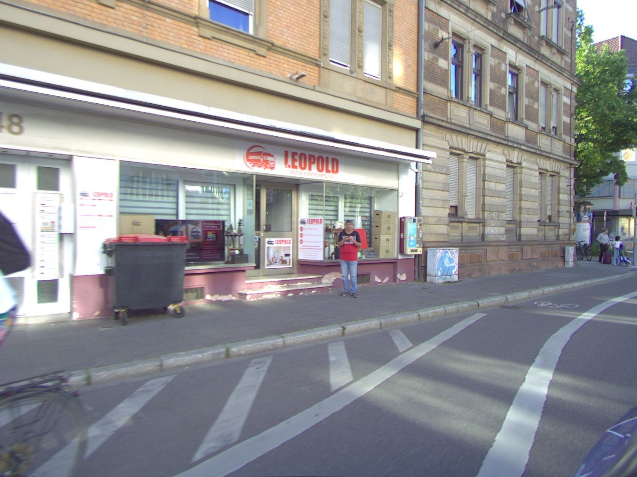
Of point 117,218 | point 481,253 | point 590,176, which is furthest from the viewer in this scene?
point 590,176

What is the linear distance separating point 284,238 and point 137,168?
3.76 meters

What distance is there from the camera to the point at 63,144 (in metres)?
6.08

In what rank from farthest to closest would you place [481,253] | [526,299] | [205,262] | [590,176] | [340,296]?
[590,176]
[481,253]
[526,299]
[340,296]
[205,262]

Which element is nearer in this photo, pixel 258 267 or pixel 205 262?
pixel 205 262

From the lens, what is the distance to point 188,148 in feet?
24.1

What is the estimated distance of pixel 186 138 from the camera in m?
7.34

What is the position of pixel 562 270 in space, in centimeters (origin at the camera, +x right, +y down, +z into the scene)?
(938, 117, 1565)

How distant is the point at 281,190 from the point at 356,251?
2884 mm

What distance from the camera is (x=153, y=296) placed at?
6.21 meters

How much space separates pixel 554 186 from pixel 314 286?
47.1 feet

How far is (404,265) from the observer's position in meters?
11.4

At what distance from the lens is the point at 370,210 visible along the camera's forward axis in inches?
472

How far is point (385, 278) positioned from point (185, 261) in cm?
615

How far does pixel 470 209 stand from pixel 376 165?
5.21 metres

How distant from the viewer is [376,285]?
403 inches

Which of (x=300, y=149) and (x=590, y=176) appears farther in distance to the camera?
(x=590, y=176)

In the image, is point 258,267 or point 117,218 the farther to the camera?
point 258,267

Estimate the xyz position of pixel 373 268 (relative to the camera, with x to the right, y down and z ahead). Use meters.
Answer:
(1.46, 0.77, 10.74)

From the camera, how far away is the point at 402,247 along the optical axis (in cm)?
1117

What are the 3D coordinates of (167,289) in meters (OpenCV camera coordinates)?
(-2.48, 0.80, 6.40)

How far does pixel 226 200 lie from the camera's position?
352 inches

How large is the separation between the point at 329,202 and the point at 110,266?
6.18 metres
